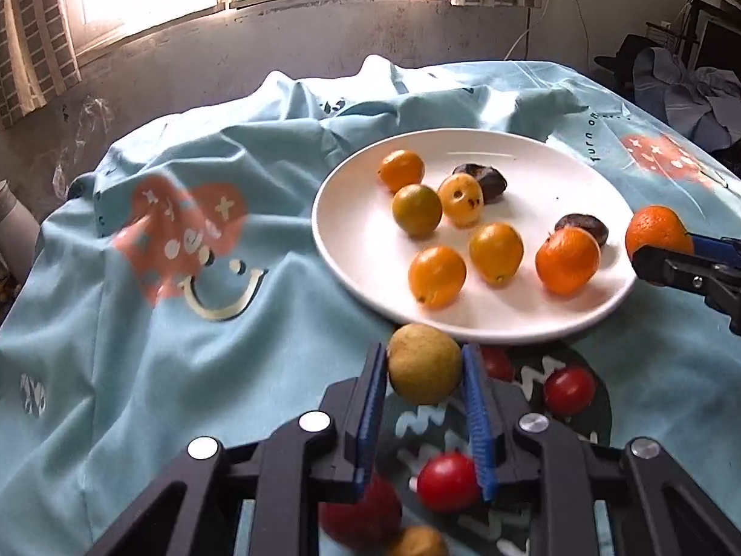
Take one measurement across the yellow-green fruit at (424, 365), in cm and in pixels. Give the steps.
Actual size: about 2.9 cm
Endpoints: (424, 324), (424, 403)
Size in the image = 403 - 324 = 79 px
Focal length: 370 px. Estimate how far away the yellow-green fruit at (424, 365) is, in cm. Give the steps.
Distance from the camera = focal length * actual size / size in the image = 370 * 2.9 / 79 = 13.6 cm
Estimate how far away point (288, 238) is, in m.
0.28
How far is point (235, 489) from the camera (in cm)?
6.0
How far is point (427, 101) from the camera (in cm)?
39.4
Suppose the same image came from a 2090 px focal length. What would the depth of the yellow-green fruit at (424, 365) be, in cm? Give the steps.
Distance from the camera = focal length * actual size / size in the image = 2090 * 2.9 / 79 = 76.7 cm
